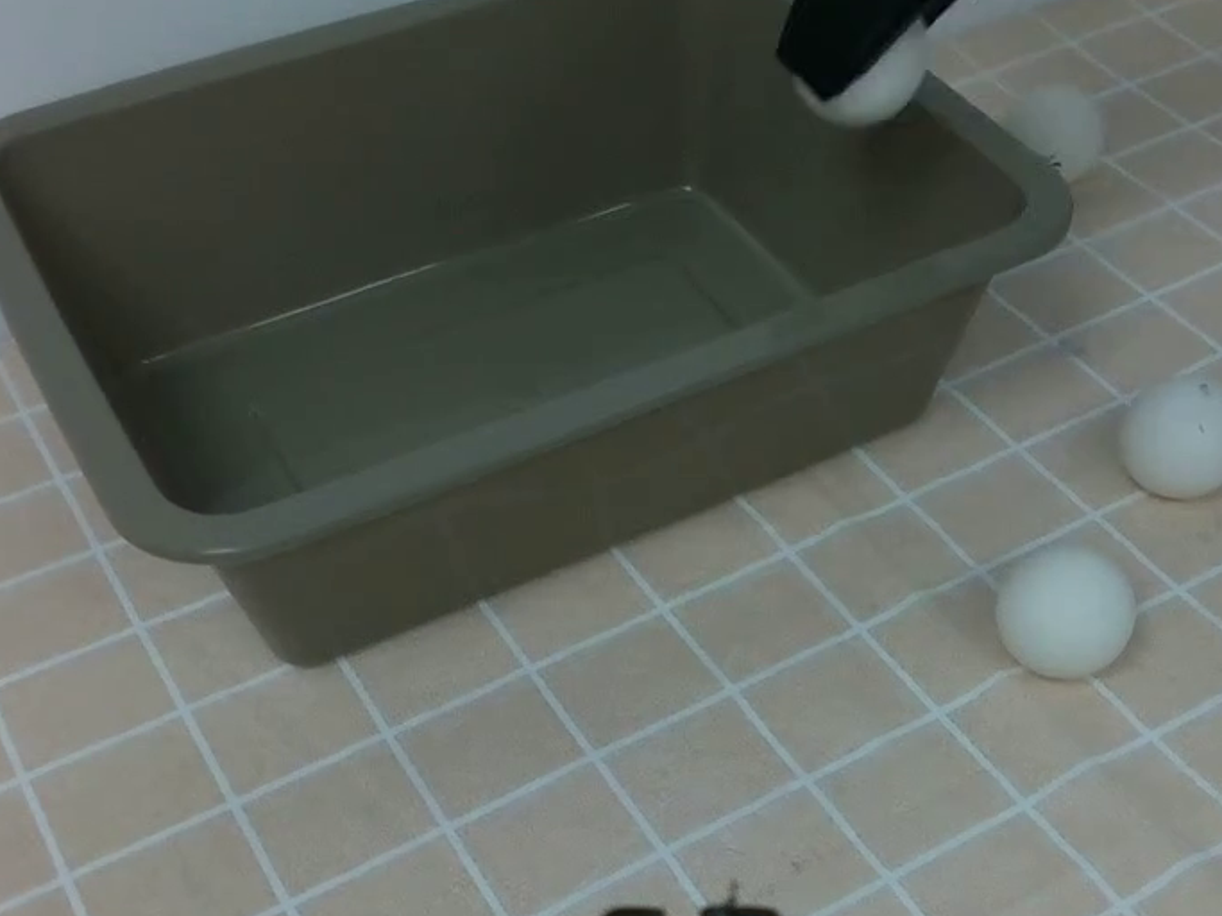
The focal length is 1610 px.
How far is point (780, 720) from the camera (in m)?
0.49
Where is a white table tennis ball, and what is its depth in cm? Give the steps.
Pixel: (1067, 594)
Opposite edges: (997, 611), (1135, 611)
Size in pixels = 1135 − 997 = 138 px
True size ≈ 4.0 cm
Depth = focal length × true size ÷ size in pixels = 1610 × 4.0 ÷ 138 = 46.7 cm
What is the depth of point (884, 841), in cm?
45.8
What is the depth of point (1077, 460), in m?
0.57
